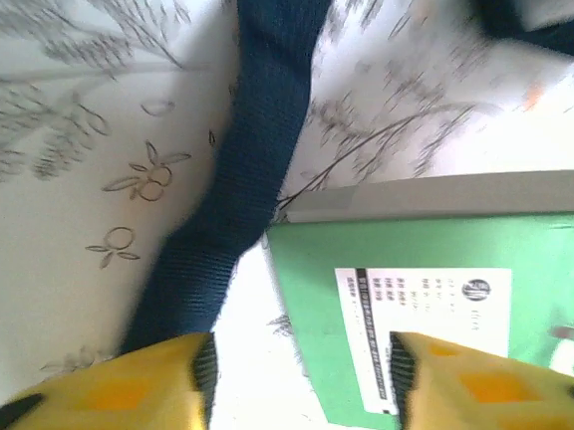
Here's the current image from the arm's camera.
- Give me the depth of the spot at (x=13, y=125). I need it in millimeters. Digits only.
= 71
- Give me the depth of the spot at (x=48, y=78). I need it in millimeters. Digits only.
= 72
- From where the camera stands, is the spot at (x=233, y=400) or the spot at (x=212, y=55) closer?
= spot at (x=212, y=55)
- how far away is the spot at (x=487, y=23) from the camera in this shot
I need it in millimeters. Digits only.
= 135
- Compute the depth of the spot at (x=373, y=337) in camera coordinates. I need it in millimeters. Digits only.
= 116
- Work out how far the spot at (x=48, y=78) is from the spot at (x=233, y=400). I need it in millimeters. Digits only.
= 106
